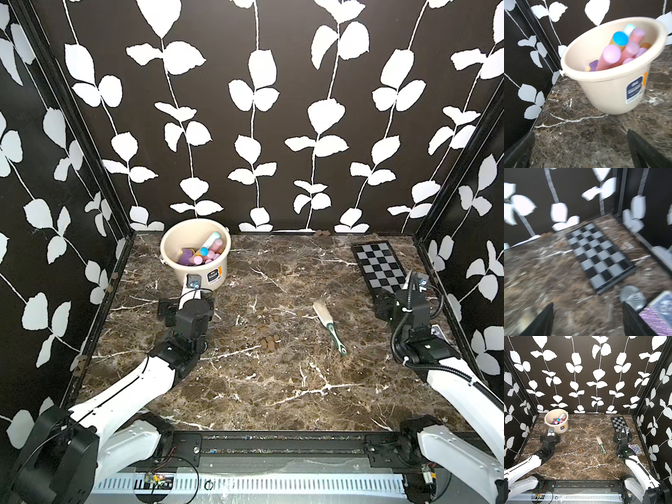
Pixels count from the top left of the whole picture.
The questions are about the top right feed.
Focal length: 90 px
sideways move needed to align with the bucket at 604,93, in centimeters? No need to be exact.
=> 5 centimeters right
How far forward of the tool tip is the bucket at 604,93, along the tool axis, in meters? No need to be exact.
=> 0.10 meters
